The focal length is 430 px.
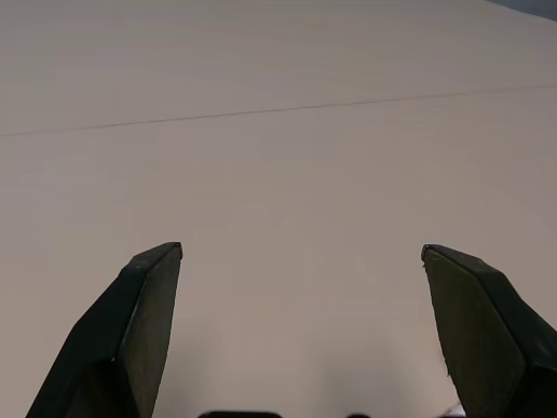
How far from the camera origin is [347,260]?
0.794 ft

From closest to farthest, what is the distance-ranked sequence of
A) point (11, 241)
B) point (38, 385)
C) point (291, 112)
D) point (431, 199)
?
point (38, 385), point (11, 241), point (431, 199), point (291, 112)

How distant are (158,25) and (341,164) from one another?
1.401 feet

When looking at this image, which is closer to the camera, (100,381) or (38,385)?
(100,381)

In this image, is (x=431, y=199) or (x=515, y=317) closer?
(x=515, y=317)

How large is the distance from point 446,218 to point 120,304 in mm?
241

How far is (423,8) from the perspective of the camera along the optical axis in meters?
0.817

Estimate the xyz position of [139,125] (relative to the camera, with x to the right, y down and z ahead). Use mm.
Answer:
(-118, -70, 359)

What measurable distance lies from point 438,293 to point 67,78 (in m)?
0.444

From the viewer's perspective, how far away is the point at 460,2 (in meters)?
0.880

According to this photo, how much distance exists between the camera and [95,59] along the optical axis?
0.485 metres

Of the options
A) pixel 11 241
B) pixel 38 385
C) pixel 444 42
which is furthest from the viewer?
pixel 444 42

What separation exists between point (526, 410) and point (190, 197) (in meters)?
0.232

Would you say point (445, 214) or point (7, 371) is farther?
point (445, 214)

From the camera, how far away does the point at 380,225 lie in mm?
271

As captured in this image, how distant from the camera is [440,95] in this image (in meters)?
0.464

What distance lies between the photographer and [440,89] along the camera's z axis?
1.568 ft

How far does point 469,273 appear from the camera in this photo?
0.096m

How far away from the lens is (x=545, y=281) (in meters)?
0.241

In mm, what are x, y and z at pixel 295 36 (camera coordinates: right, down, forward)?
(23, -244, 609)

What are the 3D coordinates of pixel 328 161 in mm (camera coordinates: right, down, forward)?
(38, -36, 332)

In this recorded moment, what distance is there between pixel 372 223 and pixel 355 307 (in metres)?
0.074

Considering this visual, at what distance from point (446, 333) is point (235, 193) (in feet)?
0.652
